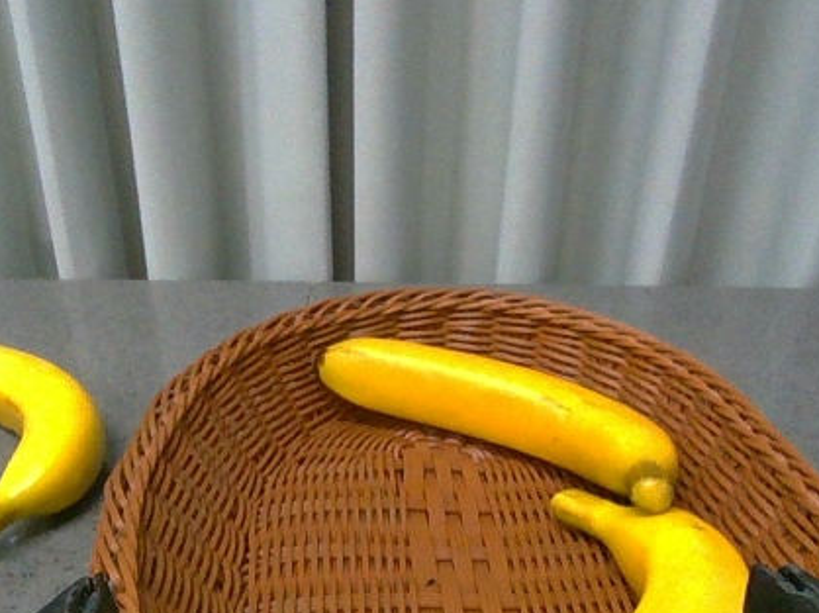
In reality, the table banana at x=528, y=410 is 3.9 centimeters wide.
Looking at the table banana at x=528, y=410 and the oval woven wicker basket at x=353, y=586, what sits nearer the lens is the oval woven wicker basket.
